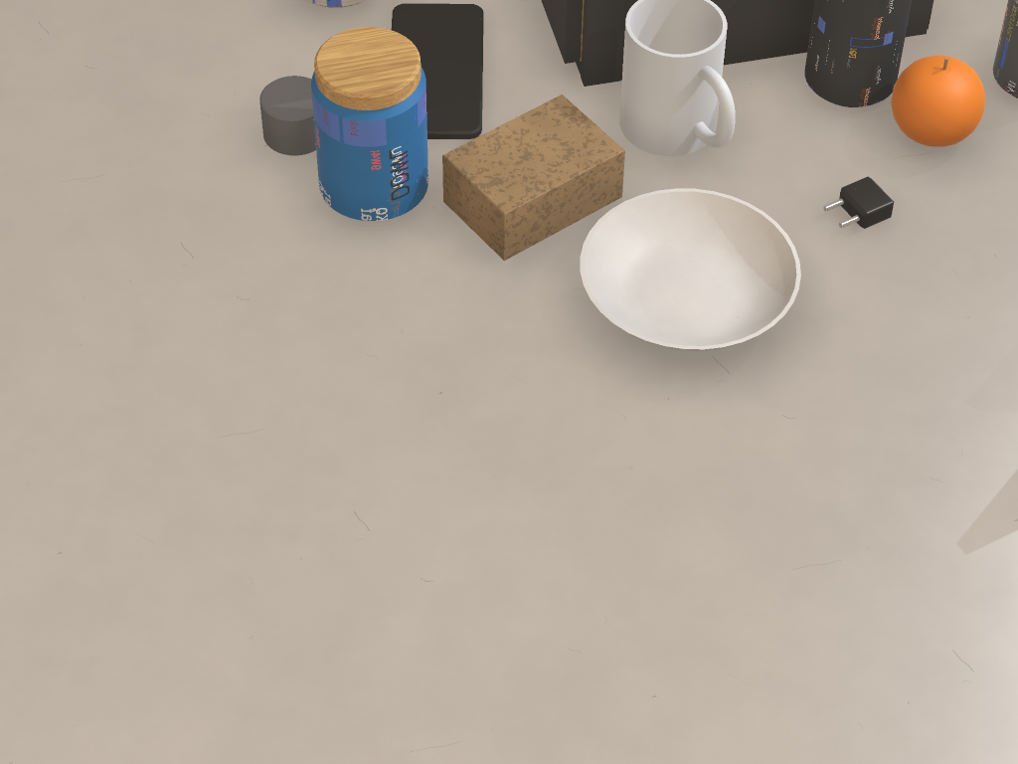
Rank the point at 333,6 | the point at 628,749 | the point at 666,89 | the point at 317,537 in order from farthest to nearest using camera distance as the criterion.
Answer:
1. the point at 333,6
2. the point at 666,89
3. the point at 317,537
4. the point at 628,749

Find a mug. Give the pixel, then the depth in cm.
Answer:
(671, 85), 159.5 cm

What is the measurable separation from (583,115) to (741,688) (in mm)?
460

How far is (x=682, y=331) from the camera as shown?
153.1 centimetres

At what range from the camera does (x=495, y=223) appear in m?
1.560

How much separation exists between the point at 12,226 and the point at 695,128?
1.620 feet

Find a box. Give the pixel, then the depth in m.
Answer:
[533, 176], 1.565 m

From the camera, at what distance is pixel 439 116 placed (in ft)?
5.448

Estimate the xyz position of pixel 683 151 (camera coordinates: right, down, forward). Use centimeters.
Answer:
(12.8, -16.8, 164.6)

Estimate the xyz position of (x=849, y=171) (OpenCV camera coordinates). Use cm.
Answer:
(24.8, -15.3, 163.8)

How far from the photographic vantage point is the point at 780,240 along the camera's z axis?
1.555 meters

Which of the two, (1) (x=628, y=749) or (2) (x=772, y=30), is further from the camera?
(2) (x=772, y=30)

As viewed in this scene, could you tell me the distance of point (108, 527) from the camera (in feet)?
4.675

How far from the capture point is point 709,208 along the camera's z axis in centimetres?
158.2

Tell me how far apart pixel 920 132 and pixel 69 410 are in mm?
636

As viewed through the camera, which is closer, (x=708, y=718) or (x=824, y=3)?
(x=708, y=718)

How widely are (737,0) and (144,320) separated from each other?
499 millimetres

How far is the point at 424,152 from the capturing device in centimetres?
158.2

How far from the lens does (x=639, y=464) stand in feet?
4.794
